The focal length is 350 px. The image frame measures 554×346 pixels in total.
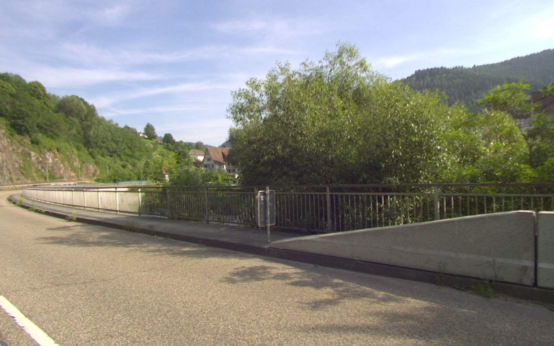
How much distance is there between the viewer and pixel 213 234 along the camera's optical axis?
9371mm

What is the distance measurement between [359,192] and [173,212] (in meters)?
8.02

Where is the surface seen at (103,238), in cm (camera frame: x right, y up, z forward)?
(-509, -189, 1030)

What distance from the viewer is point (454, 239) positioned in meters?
4.94

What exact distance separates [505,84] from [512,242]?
238cm

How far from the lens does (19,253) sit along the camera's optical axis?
8190 mm

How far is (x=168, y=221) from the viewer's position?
12.7 metres

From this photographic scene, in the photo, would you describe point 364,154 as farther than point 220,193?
No

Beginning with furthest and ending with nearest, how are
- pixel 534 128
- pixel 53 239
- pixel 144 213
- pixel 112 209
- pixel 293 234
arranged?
pixel 112 209
pixel 144 213
pixel 53 239
pixel 293 234
pixel 534 128

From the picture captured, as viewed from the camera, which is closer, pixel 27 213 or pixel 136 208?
pixel 136 208

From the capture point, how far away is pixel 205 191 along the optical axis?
12310mm

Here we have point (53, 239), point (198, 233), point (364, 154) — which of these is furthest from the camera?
point (53, 239)

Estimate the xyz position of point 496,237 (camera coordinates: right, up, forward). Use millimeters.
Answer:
(2943, -844, 4610)

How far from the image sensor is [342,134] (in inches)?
354

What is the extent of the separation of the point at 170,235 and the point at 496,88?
8298mm

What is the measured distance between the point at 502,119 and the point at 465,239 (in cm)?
642

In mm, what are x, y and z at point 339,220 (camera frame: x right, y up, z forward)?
(1698, -1255, 9370)

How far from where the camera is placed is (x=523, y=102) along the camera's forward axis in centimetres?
534

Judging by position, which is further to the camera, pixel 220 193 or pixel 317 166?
pixel 220 193

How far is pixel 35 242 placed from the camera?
964 cm

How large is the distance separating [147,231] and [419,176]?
7959 millimetres

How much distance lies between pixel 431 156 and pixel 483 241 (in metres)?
2.76

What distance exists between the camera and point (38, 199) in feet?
102
